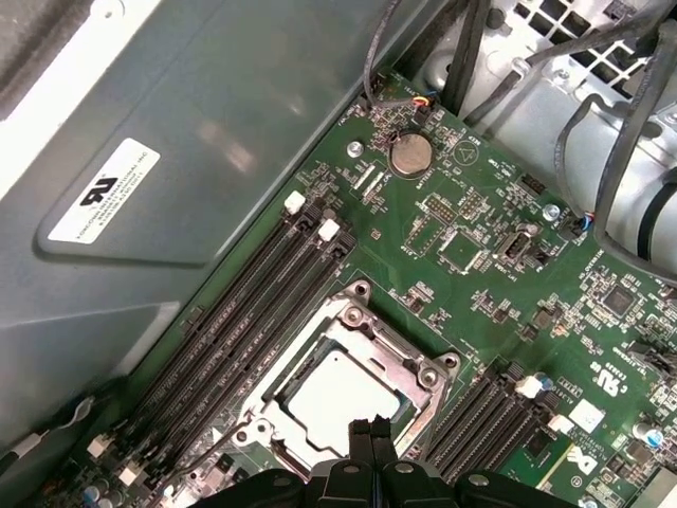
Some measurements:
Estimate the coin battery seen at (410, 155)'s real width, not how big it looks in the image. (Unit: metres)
Something like 0.021 m.
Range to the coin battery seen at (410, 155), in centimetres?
Around 20.1 cm.
